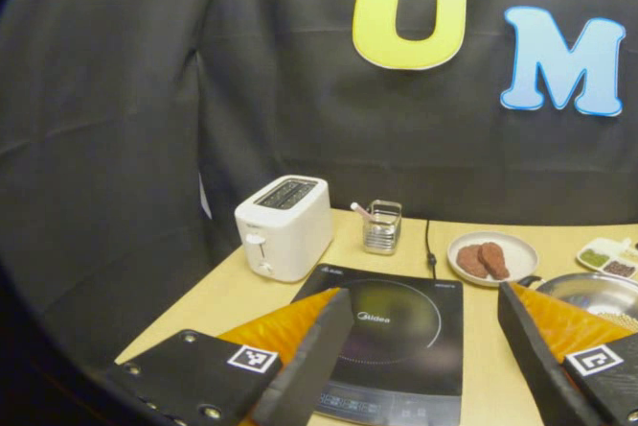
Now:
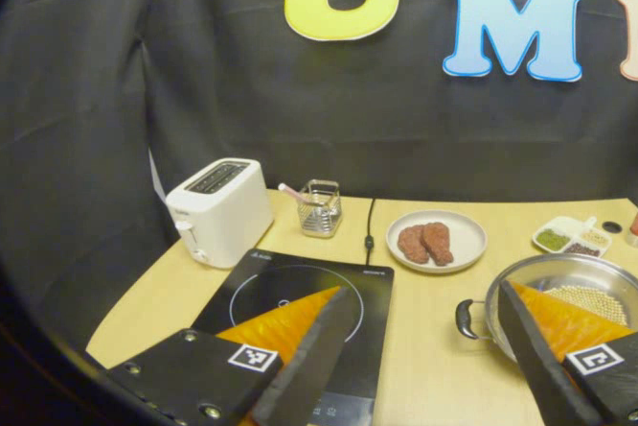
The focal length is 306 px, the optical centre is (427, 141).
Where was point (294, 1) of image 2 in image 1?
[362, 27]
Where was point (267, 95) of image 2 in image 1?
[330, 116]
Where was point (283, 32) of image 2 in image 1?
[348, 55]
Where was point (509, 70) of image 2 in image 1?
[559, 105]
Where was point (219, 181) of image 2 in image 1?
[288, 198]
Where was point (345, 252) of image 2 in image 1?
[409, 268]
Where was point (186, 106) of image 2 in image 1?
[240, 120]
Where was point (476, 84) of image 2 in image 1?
[529, 117]
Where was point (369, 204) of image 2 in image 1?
[424, 224]
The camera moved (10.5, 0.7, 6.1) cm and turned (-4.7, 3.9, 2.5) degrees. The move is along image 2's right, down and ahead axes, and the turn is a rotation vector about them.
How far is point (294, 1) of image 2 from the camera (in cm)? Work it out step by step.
Same point in image 1: (362, 27)
Lens distortion: too large to triangulate
Depth ≈ 69.5 cm
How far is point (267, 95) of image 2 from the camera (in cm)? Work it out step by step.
Same point in image 1: (330, 116)
Lens distortion: too large to triangulate
Depth ≈ 77.7 cm
